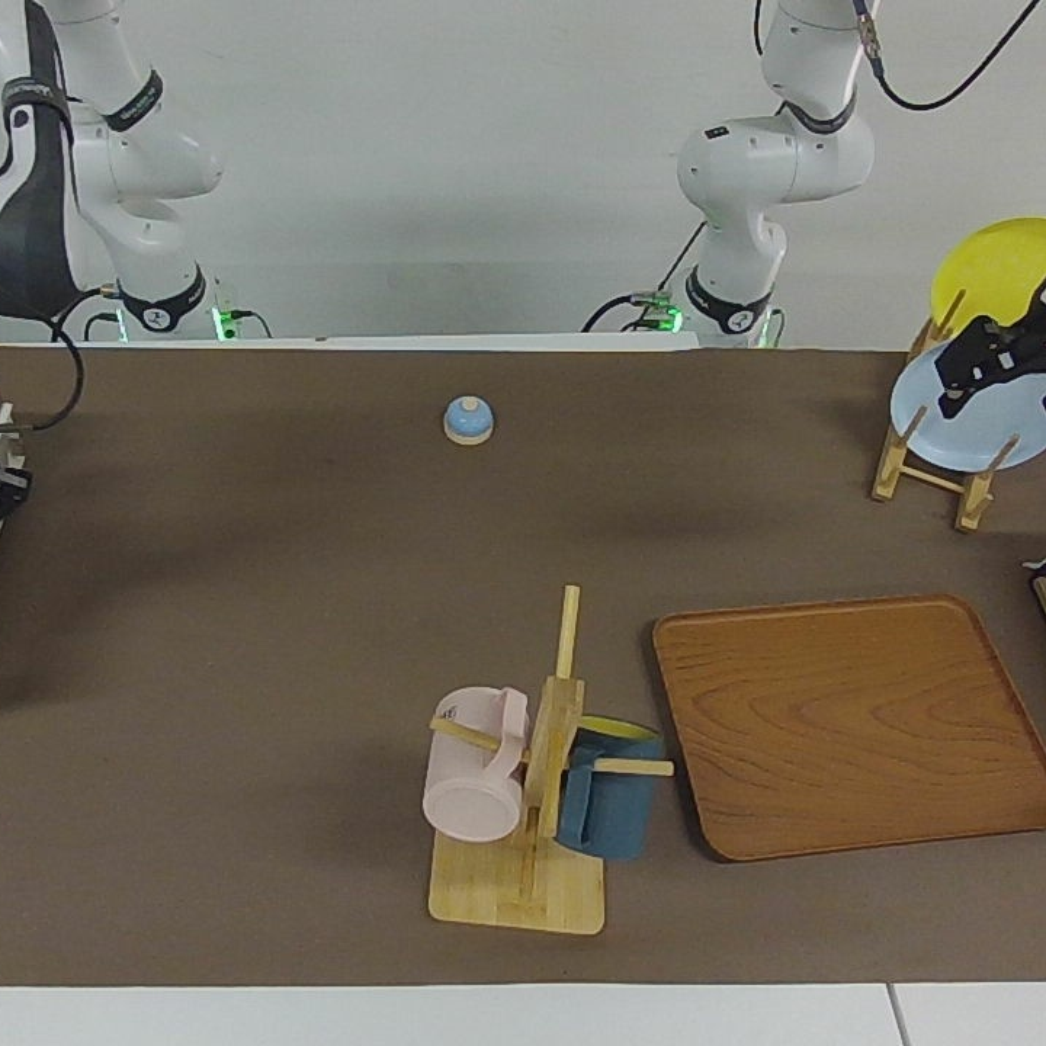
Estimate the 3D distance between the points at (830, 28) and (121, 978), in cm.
118.5
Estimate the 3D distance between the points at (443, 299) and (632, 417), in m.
0.91
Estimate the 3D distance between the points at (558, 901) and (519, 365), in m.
0.70
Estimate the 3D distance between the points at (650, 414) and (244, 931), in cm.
78.1
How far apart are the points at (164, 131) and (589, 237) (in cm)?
102.1
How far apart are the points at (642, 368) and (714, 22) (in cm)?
70.2
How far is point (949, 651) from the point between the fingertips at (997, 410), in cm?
33.2
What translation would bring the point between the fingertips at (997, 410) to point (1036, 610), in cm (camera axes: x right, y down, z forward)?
20.2, 19.6, 25.4
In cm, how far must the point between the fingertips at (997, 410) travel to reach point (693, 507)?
38.0
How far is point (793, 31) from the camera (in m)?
1.00
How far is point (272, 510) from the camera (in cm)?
108.2
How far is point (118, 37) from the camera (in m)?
0.98
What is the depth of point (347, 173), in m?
1.71
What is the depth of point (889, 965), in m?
0.79
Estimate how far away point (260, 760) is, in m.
0.90
